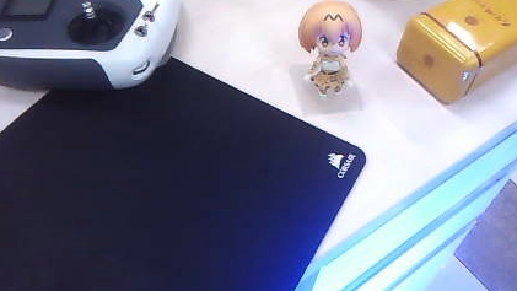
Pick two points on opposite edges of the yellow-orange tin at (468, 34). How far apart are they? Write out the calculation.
Actual size ≈ 8.9 cm
Edges: (448, 1), (494, 75)
Size in the image = √((494 - 448)² + (75 - 1)²) = 87 px
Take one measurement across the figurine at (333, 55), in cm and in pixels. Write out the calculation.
Actual size ≈ 8.5 cm
Edges: (325, 2), (340, 92)
Size in the image = √((340 - 325)² + (92 - 2)²) = 91 px
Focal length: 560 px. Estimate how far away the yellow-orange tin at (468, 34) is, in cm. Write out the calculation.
Depth = focal length × actual size / size in the image = 560 × 8.9 / 87 = 57.3 cm
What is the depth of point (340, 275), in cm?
58.7
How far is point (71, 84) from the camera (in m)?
0.47
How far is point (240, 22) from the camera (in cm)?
58.9
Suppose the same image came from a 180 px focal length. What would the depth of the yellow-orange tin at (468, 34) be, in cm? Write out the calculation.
Depth = focal length × actual size / size in the image = 180 × 8.9 / 87 = 18.4 cm
